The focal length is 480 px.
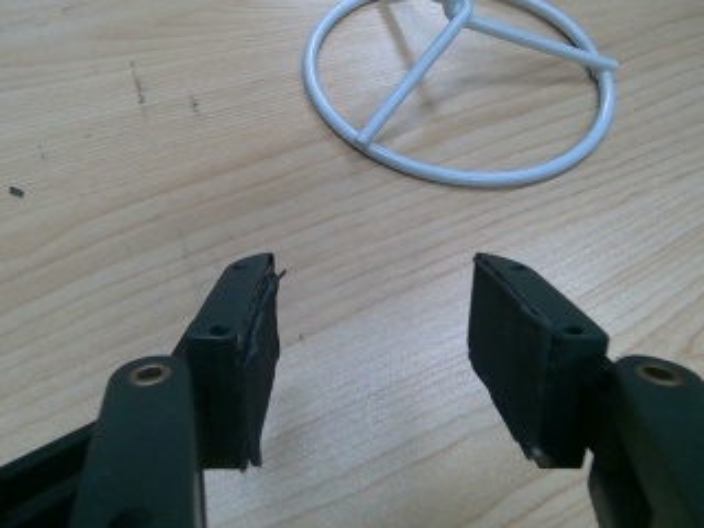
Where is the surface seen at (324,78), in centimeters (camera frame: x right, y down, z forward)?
(-1.3, -8.4, 21.4)

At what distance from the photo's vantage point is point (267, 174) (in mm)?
184

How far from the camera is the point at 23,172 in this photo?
179 mm

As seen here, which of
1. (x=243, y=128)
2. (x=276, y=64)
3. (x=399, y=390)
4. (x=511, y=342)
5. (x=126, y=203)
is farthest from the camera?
(x=276, y=64)

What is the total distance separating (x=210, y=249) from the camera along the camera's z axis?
0.544 ft

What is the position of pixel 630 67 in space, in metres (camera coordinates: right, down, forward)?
(0.130, -0.092, 0.229)

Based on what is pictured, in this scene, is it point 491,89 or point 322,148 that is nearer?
point 322,148

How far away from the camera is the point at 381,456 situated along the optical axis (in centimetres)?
13.5

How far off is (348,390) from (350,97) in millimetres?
128

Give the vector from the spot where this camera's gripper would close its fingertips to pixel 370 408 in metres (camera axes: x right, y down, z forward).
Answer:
(0.002, 0.041, 0.030)

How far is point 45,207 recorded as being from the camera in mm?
171

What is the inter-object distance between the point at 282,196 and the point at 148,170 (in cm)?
5.5

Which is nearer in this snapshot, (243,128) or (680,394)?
(680,394)

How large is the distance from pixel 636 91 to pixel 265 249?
182 mm

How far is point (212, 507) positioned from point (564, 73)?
0.226m

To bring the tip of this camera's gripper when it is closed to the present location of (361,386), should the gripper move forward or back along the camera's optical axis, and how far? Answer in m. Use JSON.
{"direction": "forward", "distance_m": 0.033}

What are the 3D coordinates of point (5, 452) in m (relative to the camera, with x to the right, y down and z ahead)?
(-0.097, 0.053, 0.127)

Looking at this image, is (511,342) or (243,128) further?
(243,128)

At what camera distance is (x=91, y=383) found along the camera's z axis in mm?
140

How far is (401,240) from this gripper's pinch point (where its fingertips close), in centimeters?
6.3

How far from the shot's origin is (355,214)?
0.581 ft

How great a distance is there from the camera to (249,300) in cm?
8.2

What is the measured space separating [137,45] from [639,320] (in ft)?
0.782

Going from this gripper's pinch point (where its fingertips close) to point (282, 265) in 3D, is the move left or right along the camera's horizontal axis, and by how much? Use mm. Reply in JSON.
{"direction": "left", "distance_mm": 28}

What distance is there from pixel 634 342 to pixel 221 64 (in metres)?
0.199

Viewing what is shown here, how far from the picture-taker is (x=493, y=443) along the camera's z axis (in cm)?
13.9

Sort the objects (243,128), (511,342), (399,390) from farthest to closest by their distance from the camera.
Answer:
(243,128) > (399,390) > (511,342)
